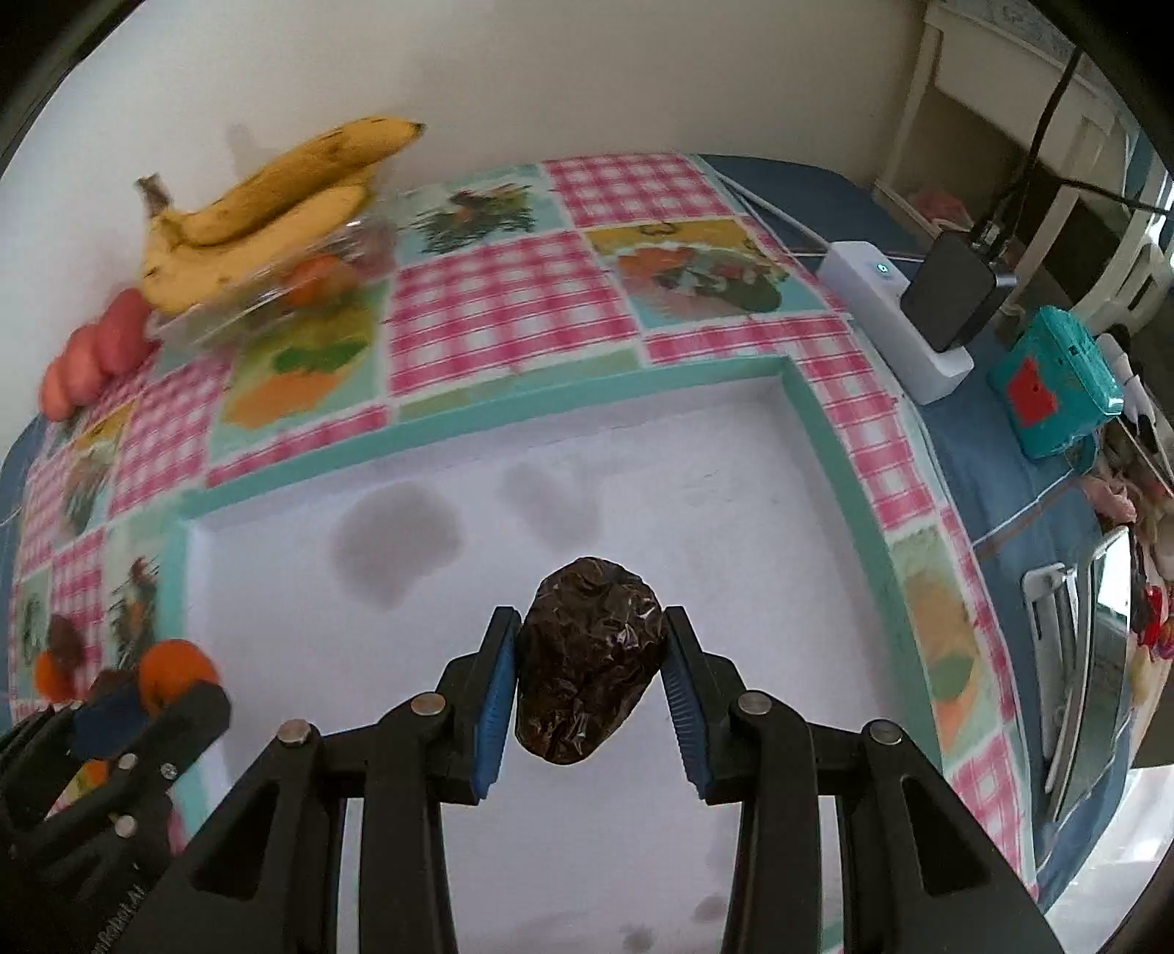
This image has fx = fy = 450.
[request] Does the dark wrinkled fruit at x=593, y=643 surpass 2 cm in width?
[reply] yes
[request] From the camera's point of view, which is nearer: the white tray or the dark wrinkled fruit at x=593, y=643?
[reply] the dark wrinkled fruit
